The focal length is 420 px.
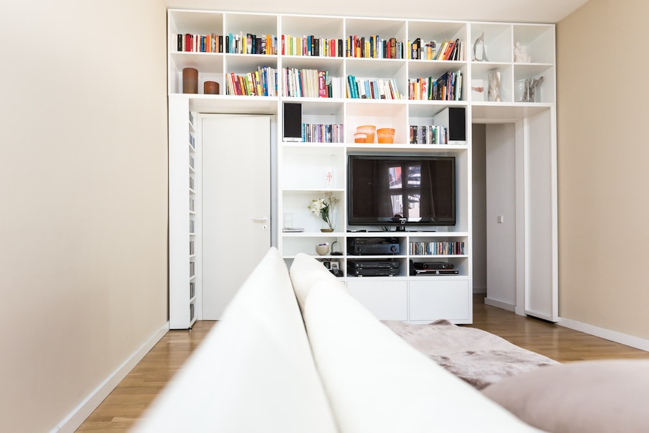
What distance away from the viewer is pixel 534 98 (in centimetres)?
450

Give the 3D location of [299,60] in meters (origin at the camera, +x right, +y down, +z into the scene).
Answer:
(-0.25, -1.57, 4.27)

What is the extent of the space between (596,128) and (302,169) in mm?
2822

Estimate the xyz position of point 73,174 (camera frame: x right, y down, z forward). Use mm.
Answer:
(-1230, -206, 2078)

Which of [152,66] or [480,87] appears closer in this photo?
[152,66]

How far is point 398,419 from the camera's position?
1.21 ft

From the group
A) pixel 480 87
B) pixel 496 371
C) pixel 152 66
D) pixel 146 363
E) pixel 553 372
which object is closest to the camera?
pixel 553 372

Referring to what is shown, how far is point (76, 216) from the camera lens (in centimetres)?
211

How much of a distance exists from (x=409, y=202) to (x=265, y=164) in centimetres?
160

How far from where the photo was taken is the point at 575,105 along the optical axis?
161 inches

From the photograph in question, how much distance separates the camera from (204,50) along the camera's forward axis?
163 inches

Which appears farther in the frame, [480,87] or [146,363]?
[480,87]

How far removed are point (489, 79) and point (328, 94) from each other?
1.72 meters

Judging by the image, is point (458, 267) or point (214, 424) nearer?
point (214, 424)

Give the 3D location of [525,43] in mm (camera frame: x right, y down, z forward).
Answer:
(2237, -1923, 4730)

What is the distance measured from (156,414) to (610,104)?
438cm

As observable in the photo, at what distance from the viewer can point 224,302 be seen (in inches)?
179

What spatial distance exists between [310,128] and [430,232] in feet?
5.45

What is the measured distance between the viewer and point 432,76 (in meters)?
4.78

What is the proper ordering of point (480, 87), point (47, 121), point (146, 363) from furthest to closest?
point (480, 87) > point (146, 363) > point (47, 121)

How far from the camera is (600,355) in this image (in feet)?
10.4

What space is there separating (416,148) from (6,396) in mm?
3783

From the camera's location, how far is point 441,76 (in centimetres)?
457
